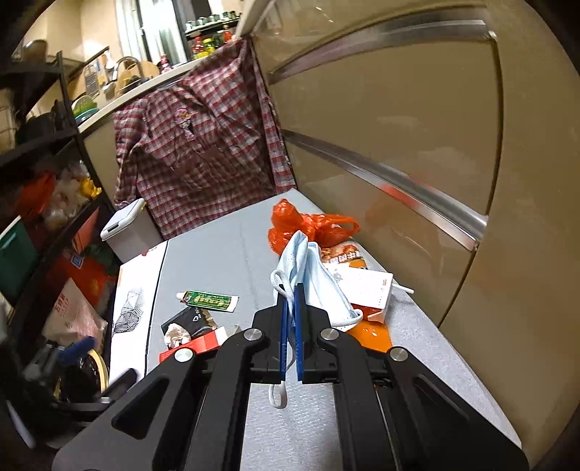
**Along the viewing direction, how far away is pixel (183, 337)? Measure in millimeters. A rough figure will do. Just the number.**
254

**Estimate, in the real 3D scene, the distance from pixel (417, 167) to pixel (278, 91). Measure in millimeters. A rough figure will do. Just the number.**
437

**Could you figure out which of pixel (164, 276) and pixel (142, 369) is farther away?**
pixel (164, 276)

**So how far is pixel (142, 369) from pixel (252, 356)? Measure in millimeters. A rough figure will do. Just the number.**
307

**distance camera pixel (252, 356)
Measure in millimeters. A rough figure will do. Just the number.**
71

